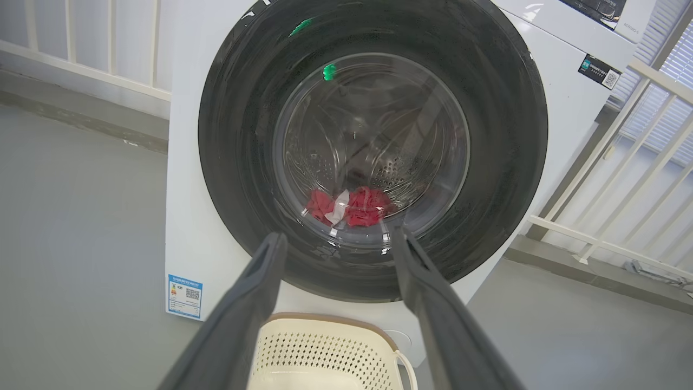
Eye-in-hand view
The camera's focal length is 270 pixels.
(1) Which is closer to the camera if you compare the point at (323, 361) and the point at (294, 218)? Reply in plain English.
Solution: That's the point at (294, 218).
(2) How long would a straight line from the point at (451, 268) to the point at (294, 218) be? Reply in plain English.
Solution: It's about 0.263m.
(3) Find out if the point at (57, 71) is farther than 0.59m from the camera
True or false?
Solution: True
